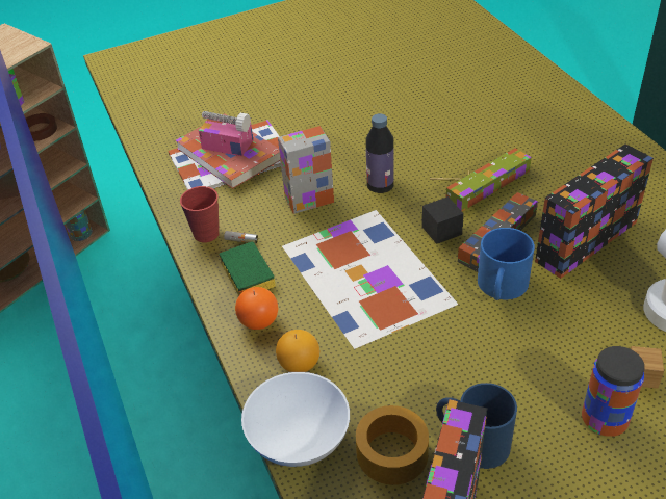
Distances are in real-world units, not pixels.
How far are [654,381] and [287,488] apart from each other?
599 mm

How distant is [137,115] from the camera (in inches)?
79.10

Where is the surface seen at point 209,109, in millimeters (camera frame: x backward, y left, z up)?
(-2011, 295, 334)

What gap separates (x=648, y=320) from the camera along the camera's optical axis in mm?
1472

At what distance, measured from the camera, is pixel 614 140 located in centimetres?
183.7

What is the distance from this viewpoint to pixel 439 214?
1.611m

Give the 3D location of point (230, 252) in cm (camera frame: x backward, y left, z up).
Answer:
(-160.8, 19.6, -0.5)

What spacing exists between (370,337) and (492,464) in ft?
1.029

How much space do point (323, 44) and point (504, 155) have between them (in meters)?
0.670

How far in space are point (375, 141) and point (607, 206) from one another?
0.449 m

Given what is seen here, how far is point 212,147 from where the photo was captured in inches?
71.87

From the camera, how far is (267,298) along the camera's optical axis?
4.810ft

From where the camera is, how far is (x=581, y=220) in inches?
58.28

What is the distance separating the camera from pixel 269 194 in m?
1.769

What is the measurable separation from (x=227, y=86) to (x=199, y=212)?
0.579 meters

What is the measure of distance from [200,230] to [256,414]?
451 mm

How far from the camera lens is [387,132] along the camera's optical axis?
1.670 m

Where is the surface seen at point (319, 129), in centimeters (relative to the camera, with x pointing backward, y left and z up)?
(-166.2, 2.6, 23.6)
